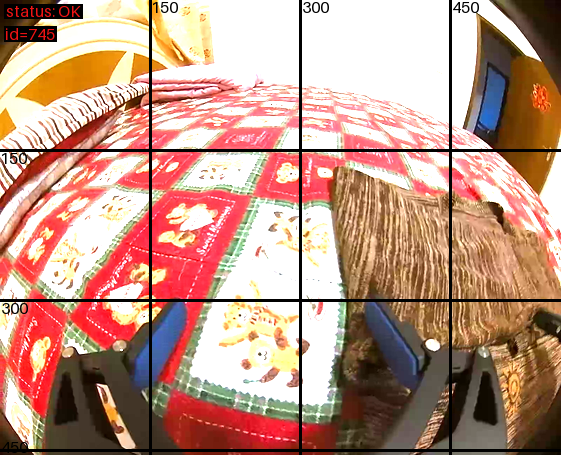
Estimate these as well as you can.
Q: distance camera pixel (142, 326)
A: 76 mm
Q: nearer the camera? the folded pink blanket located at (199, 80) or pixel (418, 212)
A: pixel (418, 212)
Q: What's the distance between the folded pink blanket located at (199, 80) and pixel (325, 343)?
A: 859 mm
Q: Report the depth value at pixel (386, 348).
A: 78 mm
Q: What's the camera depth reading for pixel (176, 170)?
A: 234 mm
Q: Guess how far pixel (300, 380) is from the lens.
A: 89 mm
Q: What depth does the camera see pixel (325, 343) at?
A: 103 mm
